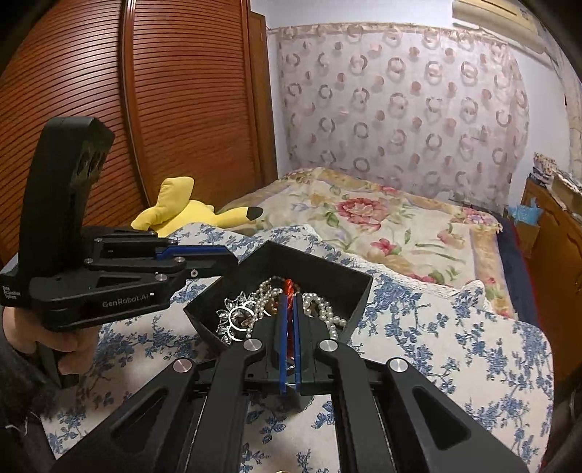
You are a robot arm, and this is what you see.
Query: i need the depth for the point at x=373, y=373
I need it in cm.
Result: About 7 cm.
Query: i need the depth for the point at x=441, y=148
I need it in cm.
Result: About 140 cm.
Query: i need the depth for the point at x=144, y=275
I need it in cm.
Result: About 10 cm.
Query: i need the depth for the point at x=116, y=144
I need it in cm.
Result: About 59 cm.
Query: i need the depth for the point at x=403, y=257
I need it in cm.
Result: About 71 cm.
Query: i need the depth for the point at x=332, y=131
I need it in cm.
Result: About 184 cm.
